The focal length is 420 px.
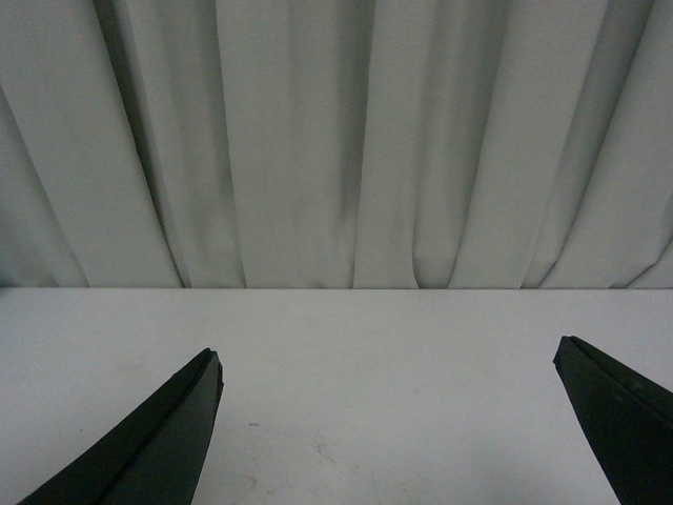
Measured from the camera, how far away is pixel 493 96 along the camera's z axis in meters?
0.403

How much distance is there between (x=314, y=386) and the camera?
430 millimetres

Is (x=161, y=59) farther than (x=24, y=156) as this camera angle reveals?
No

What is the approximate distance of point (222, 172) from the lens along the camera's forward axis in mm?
474

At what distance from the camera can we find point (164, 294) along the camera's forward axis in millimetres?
569

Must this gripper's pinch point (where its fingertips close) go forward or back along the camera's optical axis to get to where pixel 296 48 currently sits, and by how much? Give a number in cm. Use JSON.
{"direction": "forward", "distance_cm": 28.3}

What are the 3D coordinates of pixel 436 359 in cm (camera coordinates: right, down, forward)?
(11.1, 11.3, 46.4)

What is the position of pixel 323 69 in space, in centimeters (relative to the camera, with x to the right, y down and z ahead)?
(-1.3, -17.9, 39.8)

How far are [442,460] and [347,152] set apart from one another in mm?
313

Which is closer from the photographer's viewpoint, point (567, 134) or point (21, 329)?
point (567, 134)

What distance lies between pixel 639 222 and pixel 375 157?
0.325 m

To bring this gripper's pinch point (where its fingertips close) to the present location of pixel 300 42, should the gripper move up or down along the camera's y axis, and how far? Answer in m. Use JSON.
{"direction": "up", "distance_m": 0.219}

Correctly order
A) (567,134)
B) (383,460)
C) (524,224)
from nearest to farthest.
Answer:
(383,460) → (567,134) → (524,224)

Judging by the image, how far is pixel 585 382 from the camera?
0.086m

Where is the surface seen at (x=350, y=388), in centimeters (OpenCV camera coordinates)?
(1.4, 13.4, 42.7)

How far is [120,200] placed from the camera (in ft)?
1.585

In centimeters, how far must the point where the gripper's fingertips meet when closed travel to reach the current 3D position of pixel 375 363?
37.1

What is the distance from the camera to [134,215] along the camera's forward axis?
0.497 m

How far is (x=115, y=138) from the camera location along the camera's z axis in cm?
43.6

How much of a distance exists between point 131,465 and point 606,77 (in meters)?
0.500

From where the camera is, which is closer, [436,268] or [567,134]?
[567,134]

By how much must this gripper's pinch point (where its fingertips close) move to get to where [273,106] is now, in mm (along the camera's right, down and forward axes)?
(-69, -170, 308)

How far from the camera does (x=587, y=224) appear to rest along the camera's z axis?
19.37 inches

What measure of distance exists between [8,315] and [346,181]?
464 mm

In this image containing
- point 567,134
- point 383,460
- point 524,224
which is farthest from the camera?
point 524,224

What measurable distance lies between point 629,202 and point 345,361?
1.204 ft

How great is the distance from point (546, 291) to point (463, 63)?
0.332 meters
